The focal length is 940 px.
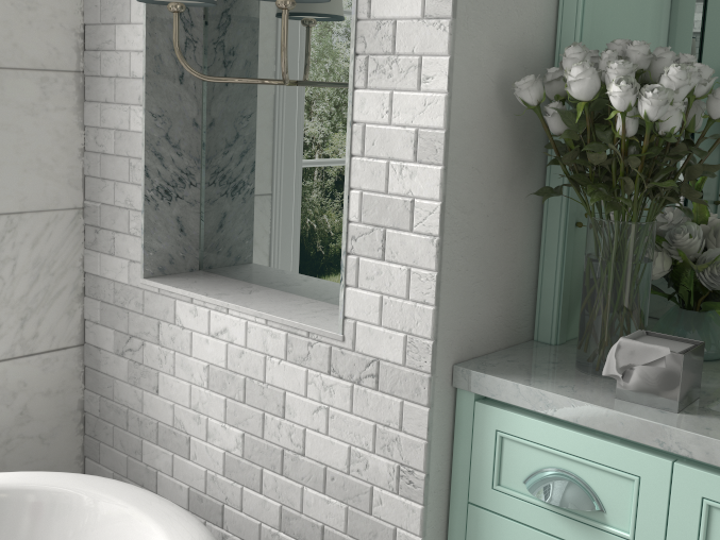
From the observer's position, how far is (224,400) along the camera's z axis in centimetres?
225

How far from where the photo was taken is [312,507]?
2084mm

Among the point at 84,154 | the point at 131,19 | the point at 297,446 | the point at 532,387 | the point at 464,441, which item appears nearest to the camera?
the point at 532,387

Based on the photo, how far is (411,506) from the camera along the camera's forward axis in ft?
6.20

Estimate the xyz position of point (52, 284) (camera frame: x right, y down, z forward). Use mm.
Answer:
(-826, 38, 2537)

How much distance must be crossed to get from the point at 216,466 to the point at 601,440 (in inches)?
39.7

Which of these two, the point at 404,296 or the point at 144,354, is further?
the point at 144,354

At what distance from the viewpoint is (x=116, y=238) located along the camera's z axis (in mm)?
2478

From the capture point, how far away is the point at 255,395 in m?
2.17

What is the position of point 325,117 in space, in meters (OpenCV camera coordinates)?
(-0.08, -0.35, 2.17)

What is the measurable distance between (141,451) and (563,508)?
122 centimetres

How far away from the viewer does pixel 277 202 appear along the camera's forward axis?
2.32 m

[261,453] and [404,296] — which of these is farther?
[261,453]

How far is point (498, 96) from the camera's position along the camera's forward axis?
1837 mm

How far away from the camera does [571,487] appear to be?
171 centimetres

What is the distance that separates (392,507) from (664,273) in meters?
0.73

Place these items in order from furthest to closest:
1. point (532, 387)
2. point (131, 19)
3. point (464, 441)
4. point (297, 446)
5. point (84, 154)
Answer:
point (84, 154) → point (131, 19) → point (297, 446) → point (464, 441) → point (532, 387)

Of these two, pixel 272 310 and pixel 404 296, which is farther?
pixel 272 310

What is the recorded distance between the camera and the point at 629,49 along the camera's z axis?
1719mm

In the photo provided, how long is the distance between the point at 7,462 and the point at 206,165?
0.95 metres

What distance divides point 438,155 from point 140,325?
1.06m

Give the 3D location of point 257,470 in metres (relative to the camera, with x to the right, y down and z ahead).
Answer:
(-0.24, 0.46, 2.19)

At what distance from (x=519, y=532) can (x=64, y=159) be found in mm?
1512
